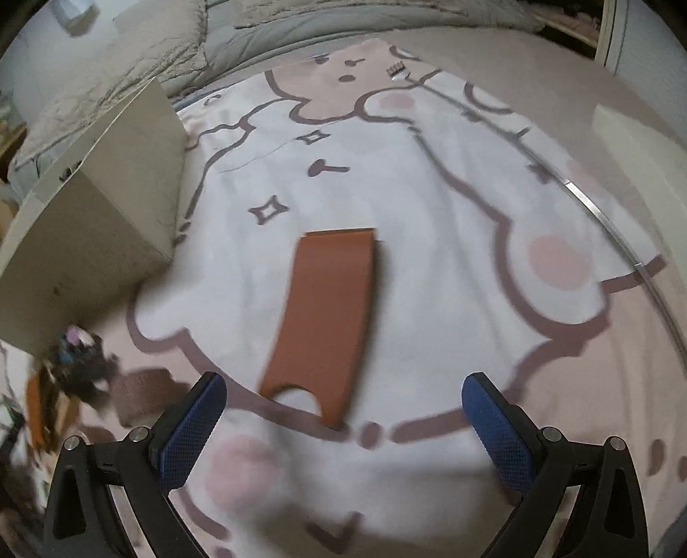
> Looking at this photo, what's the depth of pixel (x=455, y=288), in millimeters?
about 150 mm
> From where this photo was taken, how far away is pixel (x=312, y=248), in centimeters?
about 16.3 cm
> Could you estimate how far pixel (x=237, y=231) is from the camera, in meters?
about 0.199 m
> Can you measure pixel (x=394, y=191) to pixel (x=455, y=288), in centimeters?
about 8.6 cm
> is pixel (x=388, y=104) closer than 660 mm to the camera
yes
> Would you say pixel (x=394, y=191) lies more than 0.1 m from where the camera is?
yes
